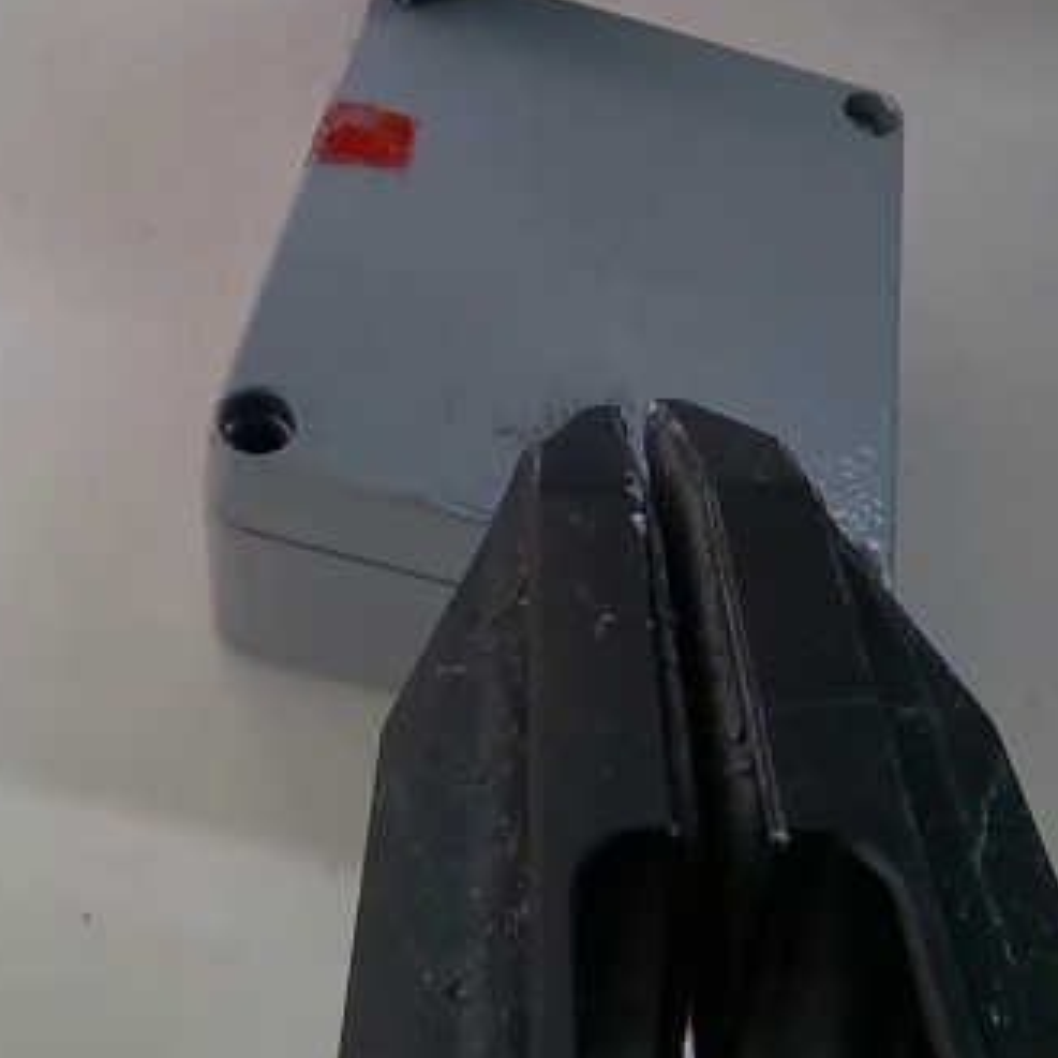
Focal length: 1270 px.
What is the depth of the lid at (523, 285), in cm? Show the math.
Physical span ≈ 7.2 cm
Opposite edges: (269, 279), (896, 295)
Span in the image = √((896 − 269)² + (295 − 279)²) = 627 px
Distance from the camera = focal length × physical span ÷ span in the image = 1270 × 7.2 ÷ 627 = 14.6 cm
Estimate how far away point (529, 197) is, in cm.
14.4
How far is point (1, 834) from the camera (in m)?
0.15
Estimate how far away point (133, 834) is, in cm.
15.1
